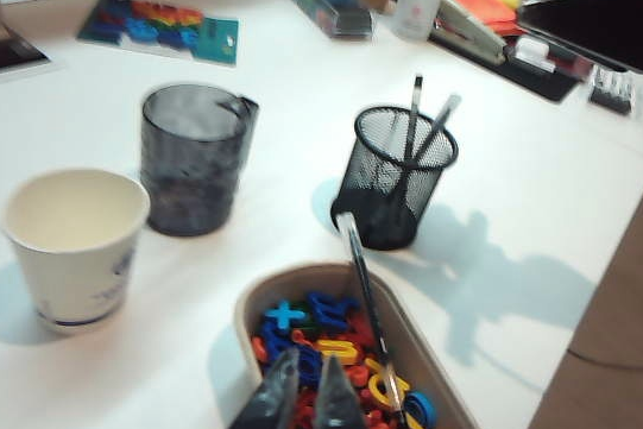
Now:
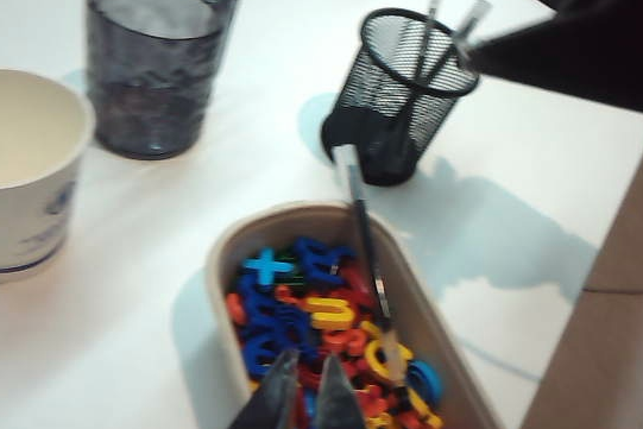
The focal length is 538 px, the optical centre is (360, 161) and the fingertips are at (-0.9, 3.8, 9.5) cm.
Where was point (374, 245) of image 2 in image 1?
[373, 294]
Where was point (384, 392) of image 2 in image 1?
[385, 417]
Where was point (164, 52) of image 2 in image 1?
[201, 151]
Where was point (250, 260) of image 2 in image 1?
[270, 310]
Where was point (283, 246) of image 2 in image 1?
[298, 299]
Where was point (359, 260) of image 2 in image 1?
[361, 308]
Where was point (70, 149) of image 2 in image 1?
[132, 222]
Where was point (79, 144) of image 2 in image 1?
[139, 219]
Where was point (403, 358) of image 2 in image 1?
[401, 389]
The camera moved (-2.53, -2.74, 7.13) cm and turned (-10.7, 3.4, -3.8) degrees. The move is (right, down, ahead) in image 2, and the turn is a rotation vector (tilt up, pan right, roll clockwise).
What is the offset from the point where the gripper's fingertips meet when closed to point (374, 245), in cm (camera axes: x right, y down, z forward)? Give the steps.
In image 1: (373, 294)
Lens distortion: small
Corrected for the turn = (373, 294) rotated by (10.7, -3.4, 3.8) degrees = (336, 191)
Disparity in y = 191 − 245 = -54 px
Pixels from centre = 191 − 161 = 30 px
Depth = (focal length × move down − pixels from centre × move ahead) / disparity = (538 × (-2.74) − 30 × 7.13) / (-54) = (-1474.12 − 213.9) / (-54) = -1688.02 / (-54) = 31.3 cm
Right of the camera = (x − centre x) × depth / focal length = (374 − 360) × 31.3 / 538 = 0.8 cm
Down from the camera = (y − centre y) × depth / focal length = (245 − 161) × 31.3 / 538 = 4.9 cm
Offset = (right, down, depth) − fingertips = (0.8, 4.9, 31.3) − (-0.9, 3.8, 9.5) = (1.7, 1.1, 21.8) cm
Between the fingers? no
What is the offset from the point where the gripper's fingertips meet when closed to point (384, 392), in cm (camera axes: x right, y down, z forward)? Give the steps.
In image 1: (385, 417)
Lens distortion: small
Corrected for the turn = (385, 417) rotated by (10.7, -3.4, 3.8) degrees = (340, 303)
Disparity in y = 303 − 392 = -89 px
Pixels from centre = 303 − 161 = 142 px
Depth = (focal length × move down − pixels from centre × move ahead) / disparity = (538 × (-2.74) − 142 × 7.13) / (-89) = (-1474.12 − 1012.46) / (-89) = -2486.58 / (-89) = 27.9 cm
Right of the camera = (x − centre x) × depth / focal length = (384 − 360) × 27.9 / 538 = 1.2 cm
Down from the camera = (y − centre y) × depth / focal length = (392 − 161) × 27.9 / 538 = 12.0 cm
Offset = (right, down, depth) − fingertips = (1.2, 12.0, 27.9) − (-0.9, 3.8, 9.5) = (2.1, 8.2, 18.4) cm
Between the fingers? no
